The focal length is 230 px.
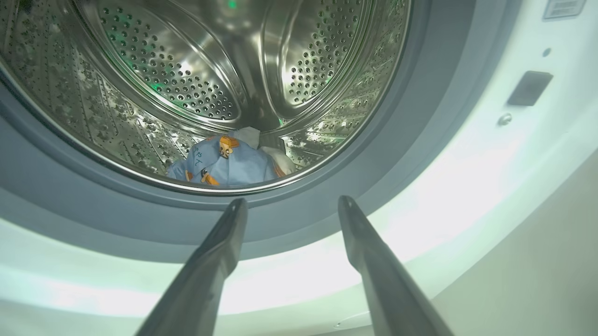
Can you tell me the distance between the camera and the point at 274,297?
0.811ft

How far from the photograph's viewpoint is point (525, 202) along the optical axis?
0.191m

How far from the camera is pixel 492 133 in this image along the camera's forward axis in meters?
0.149

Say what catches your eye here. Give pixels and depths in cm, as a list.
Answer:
- grey seal (326,186): 20.6 cm
- steel drum (187,69): 39.6 cm

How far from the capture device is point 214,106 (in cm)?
44.3

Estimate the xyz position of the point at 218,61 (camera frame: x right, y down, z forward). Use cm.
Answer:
(-13.6, -17.3, 39.2)

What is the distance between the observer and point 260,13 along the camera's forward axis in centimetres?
35.5

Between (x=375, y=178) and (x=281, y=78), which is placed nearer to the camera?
(x=375, y=178)

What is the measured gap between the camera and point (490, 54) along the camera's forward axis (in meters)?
0.109

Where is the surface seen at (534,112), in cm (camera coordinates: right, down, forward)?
(15.1, -3.2, 14.0)

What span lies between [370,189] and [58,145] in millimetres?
235

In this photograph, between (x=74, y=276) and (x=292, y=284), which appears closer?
(x=74, y=276)

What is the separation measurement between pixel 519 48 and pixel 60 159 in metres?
0.299

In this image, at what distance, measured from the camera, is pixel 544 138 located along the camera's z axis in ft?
0.482

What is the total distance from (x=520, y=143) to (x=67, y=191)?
0.324m

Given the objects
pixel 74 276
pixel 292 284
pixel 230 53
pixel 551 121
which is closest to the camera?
pixel 551 121

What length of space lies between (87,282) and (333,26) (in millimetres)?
451

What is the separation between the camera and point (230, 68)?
1.328ft
